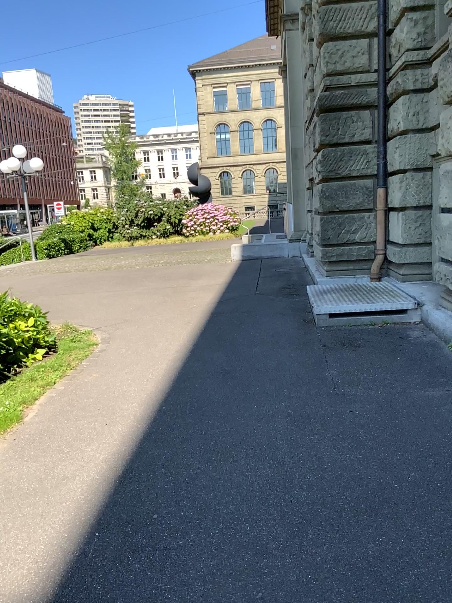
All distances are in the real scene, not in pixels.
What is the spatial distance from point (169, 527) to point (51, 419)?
165 centimetres

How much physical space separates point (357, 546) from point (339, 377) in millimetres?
1955

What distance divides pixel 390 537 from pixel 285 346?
9.04 ft

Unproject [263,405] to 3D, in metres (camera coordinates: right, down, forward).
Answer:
(0.28, 0.79, 3.57)

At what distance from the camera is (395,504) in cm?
235

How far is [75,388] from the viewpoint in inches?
164

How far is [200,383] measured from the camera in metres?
4.06

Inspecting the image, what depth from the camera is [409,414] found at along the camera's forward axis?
3.23 m

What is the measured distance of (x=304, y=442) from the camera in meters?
2.99

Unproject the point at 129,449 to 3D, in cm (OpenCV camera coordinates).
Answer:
(-59, 95, 308)

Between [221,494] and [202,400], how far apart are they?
1236mm

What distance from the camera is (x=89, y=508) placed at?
2.50 metres

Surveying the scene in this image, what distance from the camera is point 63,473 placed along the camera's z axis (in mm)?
2861

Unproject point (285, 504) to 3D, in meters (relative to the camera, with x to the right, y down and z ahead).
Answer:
(0.29, 1.01, 2.41)

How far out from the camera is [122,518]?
240cm

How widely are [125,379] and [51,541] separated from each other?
205 cm

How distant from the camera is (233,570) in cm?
201
